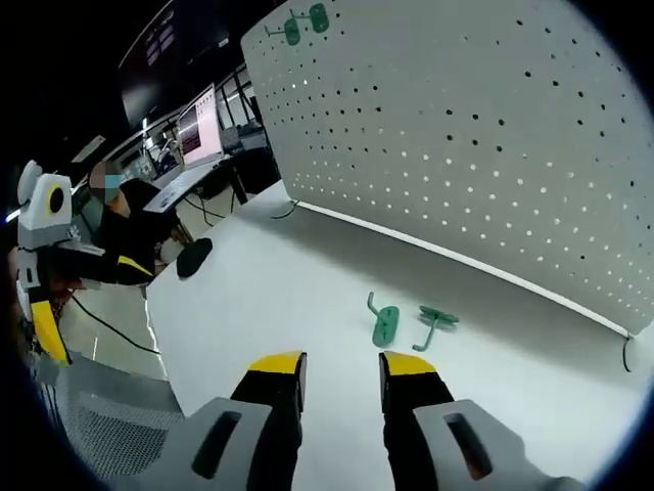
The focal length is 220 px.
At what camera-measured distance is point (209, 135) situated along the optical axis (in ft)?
1.64

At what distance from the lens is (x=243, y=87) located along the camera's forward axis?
3762 millimetres

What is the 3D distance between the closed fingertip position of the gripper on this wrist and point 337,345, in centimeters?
9.1

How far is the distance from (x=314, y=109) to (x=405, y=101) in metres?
0.13

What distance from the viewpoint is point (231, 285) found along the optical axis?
30.1 cm

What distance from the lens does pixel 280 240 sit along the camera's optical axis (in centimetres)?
36.0

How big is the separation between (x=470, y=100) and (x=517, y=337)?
23.7 centimetres

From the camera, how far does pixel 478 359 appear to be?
159mm

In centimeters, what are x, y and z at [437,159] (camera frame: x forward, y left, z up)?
(19.2, -10.0, 9.5)

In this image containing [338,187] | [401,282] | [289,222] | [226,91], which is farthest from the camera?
[226,91]

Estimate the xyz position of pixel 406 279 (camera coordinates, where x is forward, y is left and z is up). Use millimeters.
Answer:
(251, -79, -34)

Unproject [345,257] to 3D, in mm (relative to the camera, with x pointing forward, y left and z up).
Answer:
(299, -7, -8)

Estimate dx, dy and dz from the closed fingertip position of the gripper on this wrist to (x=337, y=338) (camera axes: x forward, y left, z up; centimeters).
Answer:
(8.6, 1.4, -3.5)

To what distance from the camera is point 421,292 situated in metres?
0.23

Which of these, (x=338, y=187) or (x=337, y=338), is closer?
(x=337, y=338)

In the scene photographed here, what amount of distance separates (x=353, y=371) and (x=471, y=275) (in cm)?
17.9

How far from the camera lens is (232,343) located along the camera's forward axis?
0.742 ft

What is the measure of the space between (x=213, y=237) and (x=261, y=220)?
126 mm

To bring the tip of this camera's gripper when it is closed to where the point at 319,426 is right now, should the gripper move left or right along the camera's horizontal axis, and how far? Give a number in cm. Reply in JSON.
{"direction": "left", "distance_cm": 3.0}

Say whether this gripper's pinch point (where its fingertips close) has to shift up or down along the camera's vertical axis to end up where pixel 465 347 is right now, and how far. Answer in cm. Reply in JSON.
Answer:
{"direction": "down", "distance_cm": 3.9}

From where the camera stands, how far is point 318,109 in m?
0.24

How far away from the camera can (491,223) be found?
19.2 cm

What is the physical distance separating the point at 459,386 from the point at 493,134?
0.750 feet

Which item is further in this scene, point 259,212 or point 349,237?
point 259,212

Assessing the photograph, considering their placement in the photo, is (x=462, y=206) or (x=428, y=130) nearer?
(x=428, y=130)

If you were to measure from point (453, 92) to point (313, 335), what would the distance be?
0.919 ft

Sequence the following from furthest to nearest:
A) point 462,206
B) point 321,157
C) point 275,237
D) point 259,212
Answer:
point 259,212, point 275,237, point 321,157, point 462,206
